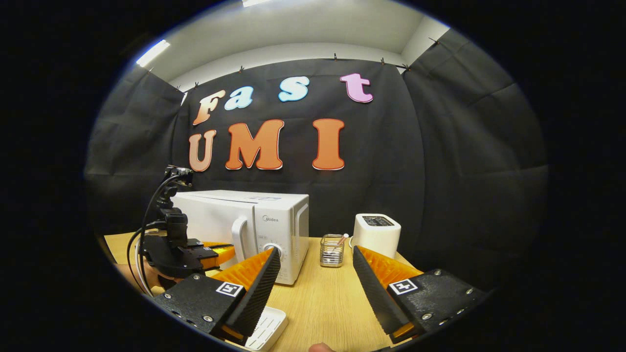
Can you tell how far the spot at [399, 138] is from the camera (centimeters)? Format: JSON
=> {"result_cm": 68.8}
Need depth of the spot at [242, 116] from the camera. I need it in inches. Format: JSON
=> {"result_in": 30.6}
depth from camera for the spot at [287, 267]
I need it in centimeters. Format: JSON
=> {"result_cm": 28.0}
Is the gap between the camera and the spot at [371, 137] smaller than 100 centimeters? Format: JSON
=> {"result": true}
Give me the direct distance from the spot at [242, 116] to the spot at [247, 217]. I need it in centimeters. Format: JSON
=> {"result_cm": 77.6}
